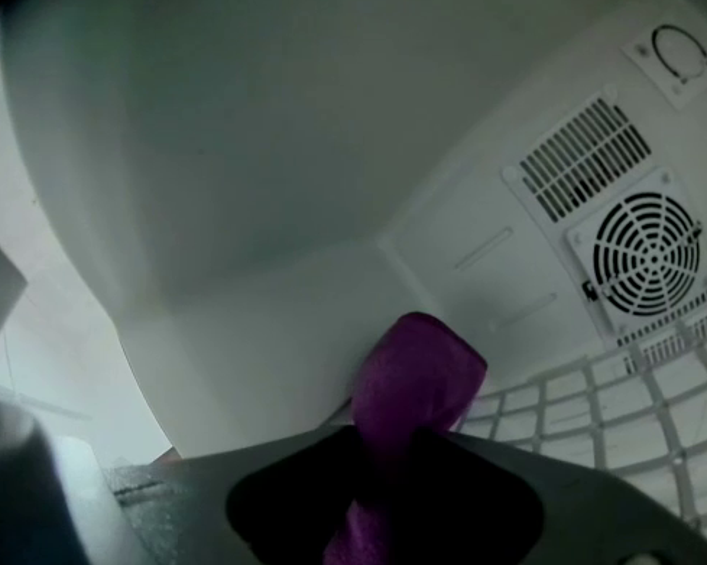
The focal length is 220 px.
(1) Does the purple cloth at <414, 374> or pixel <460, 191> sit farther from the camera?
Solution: pixel <460, 191>
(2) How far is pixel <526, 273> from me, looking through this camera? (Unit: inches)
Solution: 5.3 inches
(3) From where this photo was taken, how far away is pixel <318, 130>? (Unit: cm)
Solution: 8.3 centimetres
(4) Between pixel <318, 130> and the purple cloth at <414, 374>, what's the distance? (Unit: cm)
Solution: 11.7 centimetres
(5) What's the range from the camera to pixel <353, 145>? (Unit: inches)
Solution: 4.0 inches
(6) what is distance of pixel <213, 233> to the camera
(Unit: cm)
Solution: 9.2 centimetres
